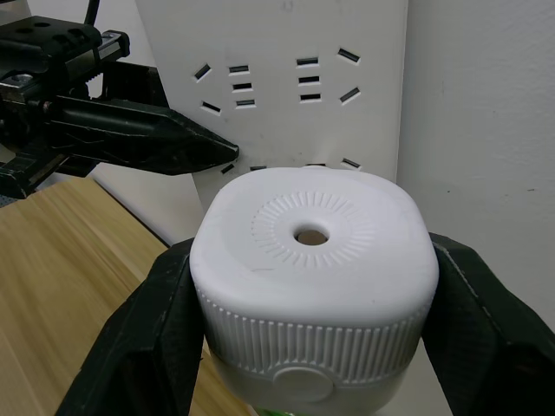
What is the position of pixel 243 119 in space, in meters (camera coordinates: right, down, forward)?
(-0.015, -0.036, 0.135)

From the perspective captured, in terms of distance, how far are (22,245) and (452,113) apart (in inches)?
21.50

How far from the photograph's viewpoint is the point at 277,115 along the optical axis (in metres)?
0.131

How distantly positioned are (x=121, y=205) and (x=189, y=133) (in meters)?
0.457

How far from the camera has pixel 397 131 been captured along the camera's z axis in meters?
0.130

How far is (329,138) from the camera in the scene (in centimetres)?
13.4

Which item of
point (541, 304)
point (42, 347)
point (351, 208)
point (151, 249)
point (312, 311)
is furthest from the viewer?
point (151, 249)

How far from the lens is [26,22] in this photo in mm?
133

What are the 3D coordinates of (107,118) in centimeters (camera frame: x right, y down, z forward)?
(-6.7, -3.5, 12.8)

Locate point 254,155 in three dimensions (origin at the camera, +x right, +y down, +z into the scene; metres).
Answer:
(-0.011, -0.023, 0.144)

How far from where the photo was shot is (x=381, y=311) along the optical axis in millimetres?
64

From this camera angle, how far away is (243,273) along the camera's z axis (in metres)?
0.070

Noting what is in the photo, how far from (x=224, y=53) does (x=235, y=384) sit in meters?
0.105

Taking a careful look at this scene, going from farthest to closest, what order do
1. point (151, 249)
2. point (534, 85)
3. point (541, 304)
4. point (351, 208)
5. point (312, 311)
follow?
point (151, 249) → point (541, 304) → point (534, 85) → point (351, 208) → point (312, 311)

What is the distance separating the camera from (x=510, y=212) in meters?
0.138

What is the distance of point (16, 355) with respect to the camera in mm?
352

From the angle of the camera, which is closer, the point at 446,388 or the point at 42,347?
the point at 446,388

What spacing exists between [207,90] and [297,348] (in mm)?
101

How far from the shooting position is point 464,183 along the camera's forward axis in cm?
14.4

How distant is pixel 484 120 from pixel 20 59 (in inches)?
6.74

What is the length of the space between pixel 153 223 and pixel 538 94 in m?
0.466

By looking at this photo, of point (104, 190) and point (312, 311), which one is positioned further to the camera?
point (104, 190)

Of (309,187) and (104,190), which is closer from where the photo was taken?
(309,187)
